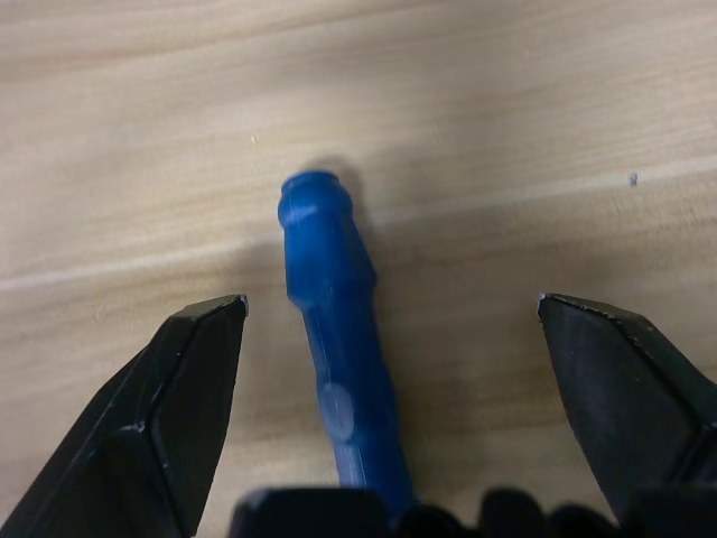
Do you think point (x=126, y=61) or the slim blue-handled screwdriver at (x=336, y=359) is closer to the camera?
the slim blue-handled screwdriver at (x=336, y=359)

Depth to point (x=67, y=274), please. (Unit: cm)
~12.8 cm

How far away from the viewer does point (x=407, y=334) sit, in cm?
~11.2 cm

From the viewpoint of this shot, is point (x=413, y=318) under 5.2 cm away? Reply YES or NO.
NO

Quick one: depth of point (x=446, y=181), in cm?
~12.3 cm

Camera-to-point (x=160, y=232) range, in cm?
~12.9 cm

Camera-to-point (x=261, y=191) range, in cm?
~13.0 cm

